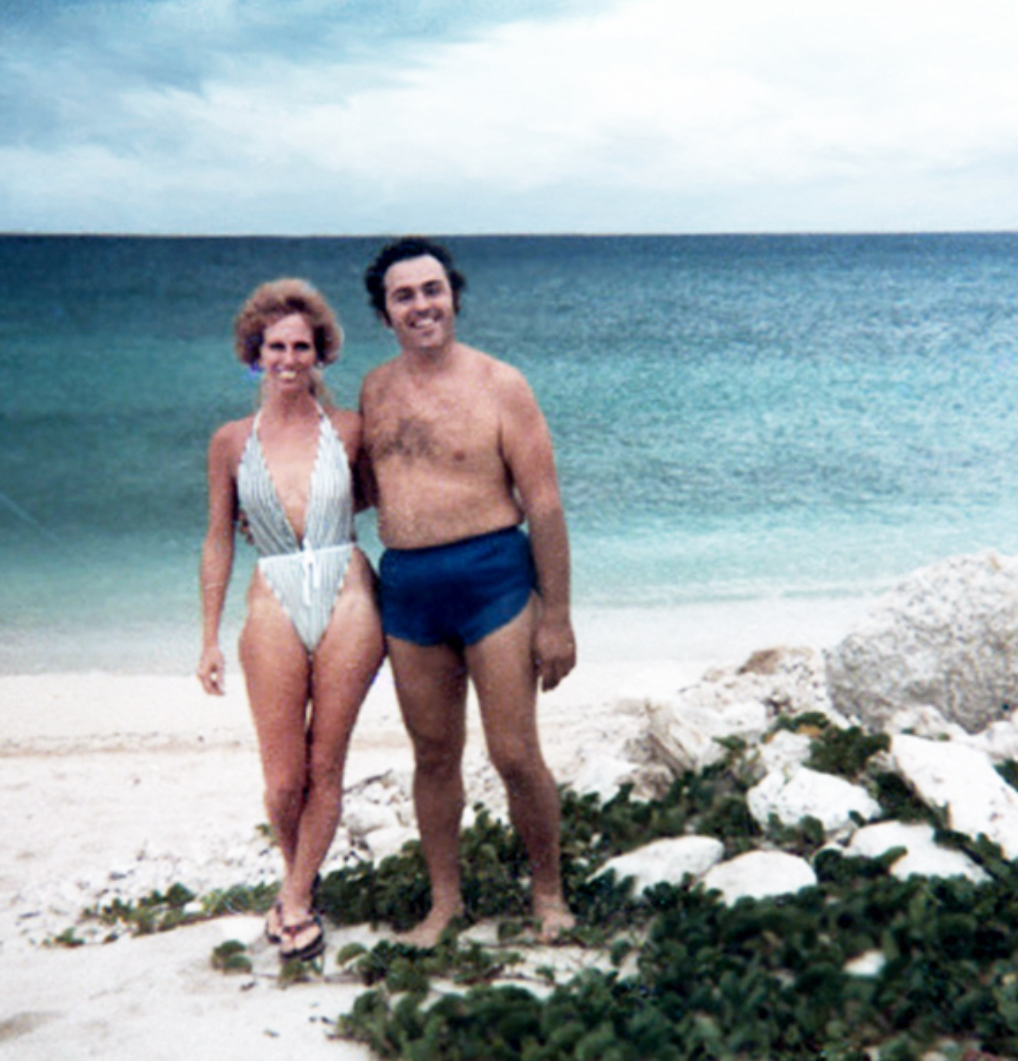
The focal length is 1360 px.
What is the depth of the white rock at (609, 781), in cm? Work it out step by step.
Endpoints: (582, 764), (628, 782)
Actual size ≈ 21.9 cm
Size in the image = sqrt((628 - 582)^2 + (782 - 764)^2) = 49 px
Distance from the camera = focal length * actual size / size in the image = 1360 * 21.9 / 49 = 607.8 cm
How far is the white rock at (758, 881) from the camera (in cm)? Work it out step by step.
Endpoints: (702, 886), (810, 864)
Actual size ≈ 37.7 cm
Size in the image = sqrt((810 - 702)^2 + (886 - 864)^2) = 110 px
Distance from the camera = focal length * actual size / size in the image = 1360 * 37.7 / 110 = 466.1 cm
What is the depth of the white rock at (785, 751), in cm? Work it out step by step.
Endpoints: (759, 751), (810, 751)
Actual size ≈ 20.8 cm
Size in the image = 810 - 759 = 51 px
Distance from the camera = focal length * actual size / size in the image = 1360 * 20.8 / 51 = 554.7 cm
